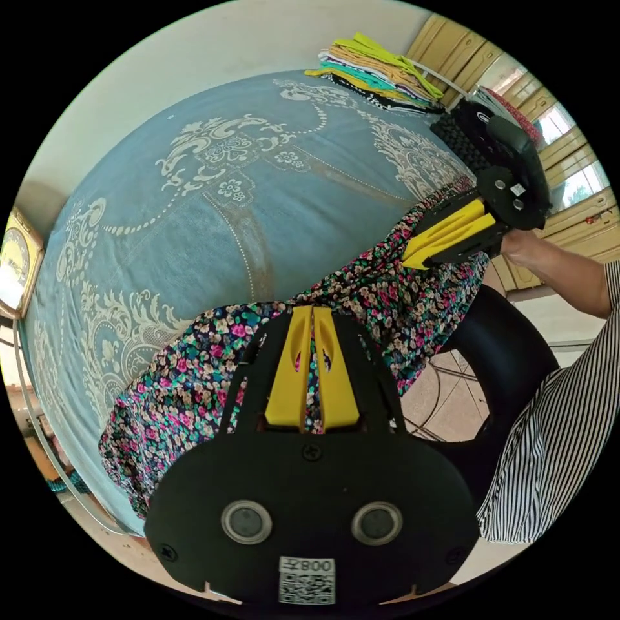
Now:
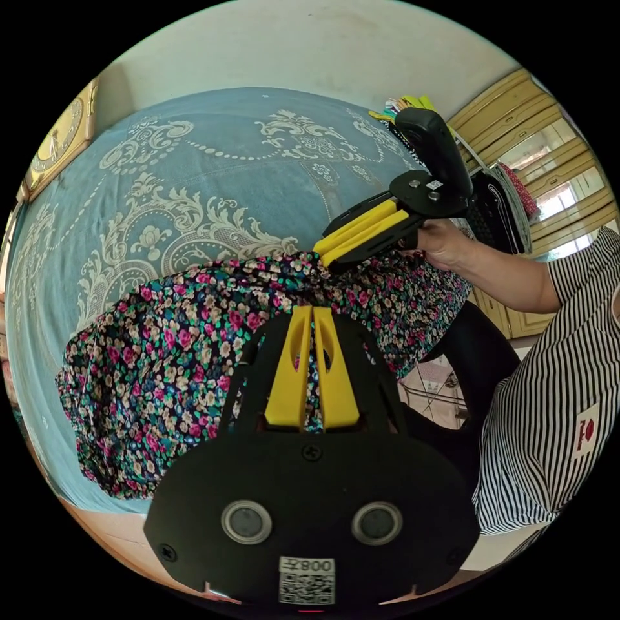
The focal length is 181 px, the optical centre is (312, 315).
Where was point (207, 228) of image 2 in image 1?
[137, 332]
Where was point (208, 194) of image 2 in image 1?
[127, 291]
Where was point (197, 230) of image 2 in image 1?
[132, 337]
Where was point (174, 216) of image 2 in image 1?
[114, 325]
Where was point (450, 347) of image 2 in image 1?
[462, 347]
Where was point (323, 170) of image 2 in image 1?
[233, 186]
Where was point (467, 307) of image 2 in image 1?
[480, 296]
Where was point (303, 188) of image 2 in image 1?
[208, 232]
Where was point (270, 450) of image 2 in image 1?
on the gripper
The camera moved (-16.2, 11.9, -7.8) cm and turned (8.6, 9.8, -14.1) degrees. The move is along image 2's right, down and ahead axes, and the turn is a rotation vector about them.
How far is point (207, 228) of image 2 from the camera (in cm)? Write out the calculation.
Same point in image 1: (137, 332)
Lens distortion: too large to triangulate
Depth ≈ 24.4 cm
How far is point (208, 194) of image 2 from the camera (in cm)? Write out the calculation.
Same point in image 1: (127, 291)
Lens distortion: too large to triangulate
Depth ≈ 25.1 cm
